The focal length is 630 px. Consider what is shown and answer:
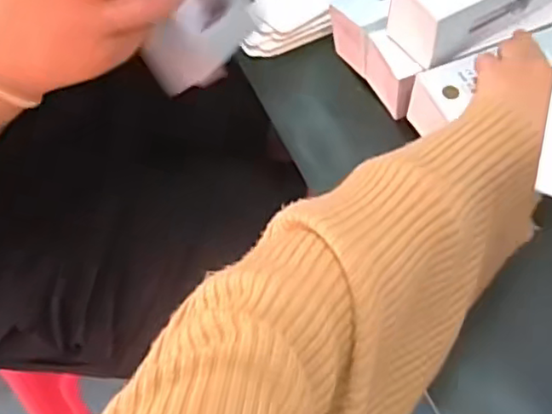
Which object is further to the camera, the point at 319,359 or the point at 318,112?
the point at 318,112

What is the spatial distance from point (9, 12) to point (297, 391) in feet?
0.893

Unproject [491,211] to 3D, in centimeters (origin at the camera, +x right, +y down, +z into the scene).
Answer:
(12.6, 0.3, 35.3)

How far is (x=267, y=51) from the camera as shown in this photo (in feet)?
2.123

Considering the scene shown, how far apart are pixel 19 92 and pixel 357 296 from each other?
0.253 metres

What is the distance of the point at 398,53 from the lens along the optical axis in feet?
1.729

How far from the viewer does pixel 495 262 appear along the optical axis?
15.06 inches

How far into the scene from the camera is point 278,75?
25.75 inches

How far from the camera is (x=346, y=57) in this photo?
2.006 feet

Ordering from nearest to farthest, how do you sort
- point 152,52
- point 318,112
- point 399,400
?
point 399,400, point 152,52, point 318,112

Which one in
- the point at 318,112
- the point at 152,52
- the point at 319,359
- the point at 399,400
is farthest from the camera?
the point at 318,112

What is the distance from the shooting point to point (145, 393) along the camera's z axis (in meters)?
0.260

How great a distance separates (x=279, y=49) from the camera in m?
0.648

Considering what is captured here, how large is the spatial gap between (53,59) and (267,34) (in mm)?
286

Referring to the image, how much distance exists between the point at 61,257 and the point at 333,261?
417 mm

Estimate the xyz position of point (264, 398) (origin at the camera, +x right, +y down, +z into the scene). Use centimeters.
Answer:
(-0.3, 7.5, 26.0)

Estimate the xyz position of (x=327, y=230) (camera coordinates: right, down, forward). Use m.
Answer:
(0.025, 0.011, 0.300)

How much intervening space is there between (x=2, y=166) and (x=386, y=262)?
45.3cm

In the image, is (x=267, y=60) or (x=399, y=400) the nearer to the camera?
(x=399, y=400)

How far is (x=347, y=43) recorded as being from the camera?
1.976ft

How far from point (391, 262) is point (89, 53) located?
0.230 m

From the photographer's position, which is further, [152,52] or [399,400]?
[152,52]

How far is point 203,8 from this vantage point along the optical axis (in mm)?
471
